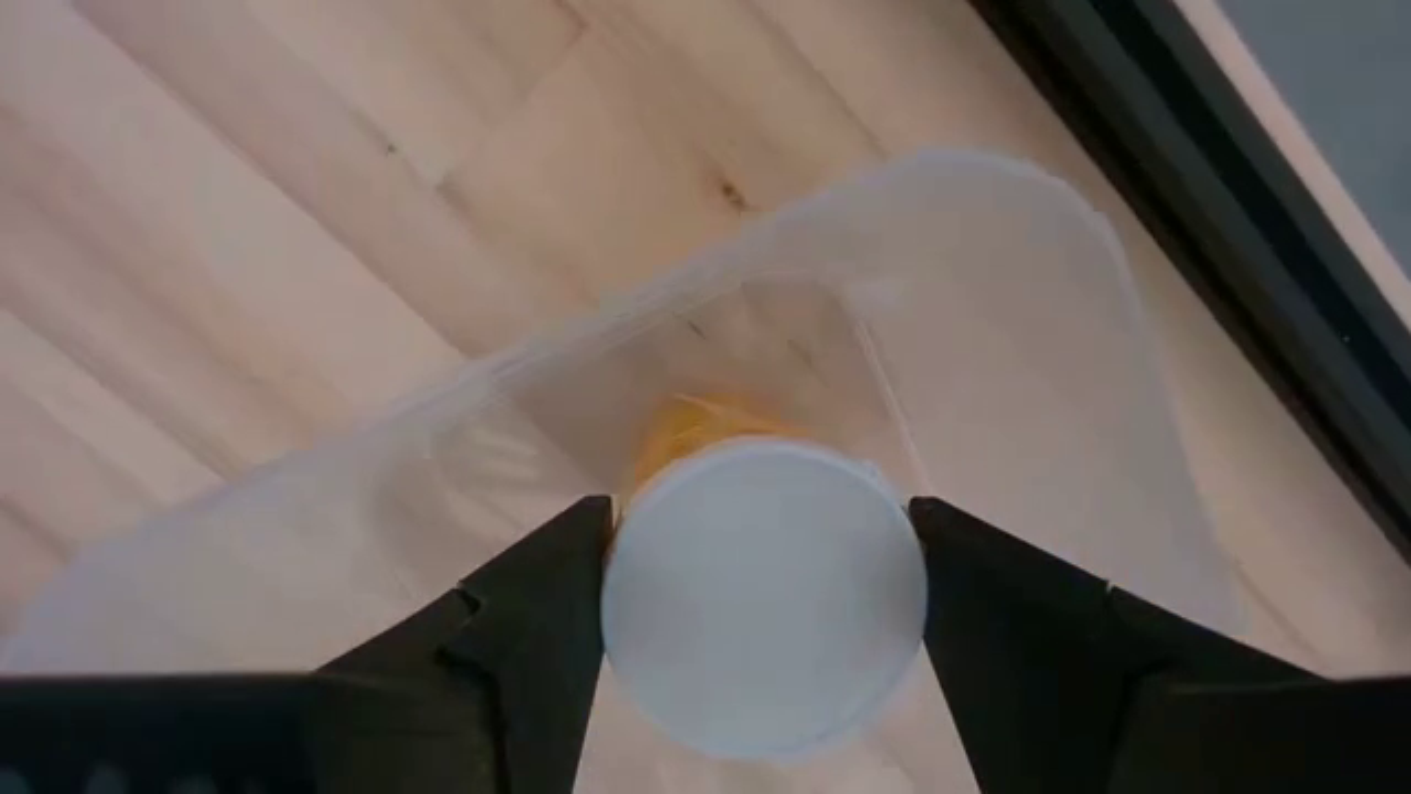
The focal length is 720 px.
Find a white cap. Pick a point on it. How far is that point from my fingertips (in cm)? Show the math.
Where the fingertips would meet: at (769, 523), depth ≈ 10.9 cm
White cap: at (759, 596), depth ≈ 9.3 cm
Ahead = object depth − fingertip depth = 9.3 − 10.9 = -1.6 cm
Right of the fingertips ≈ -0.3 cm
Down from the fingertips ≈ 0.7 cm
Total distance = √(ahead² + right² + down²) = √((-1.6)² + (-0.3)² + 0.7²) = 1.8 cm
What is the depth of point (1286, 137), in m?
0.156
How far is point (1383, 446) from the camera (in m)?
0.159
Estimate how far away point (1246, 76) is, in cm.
15.4
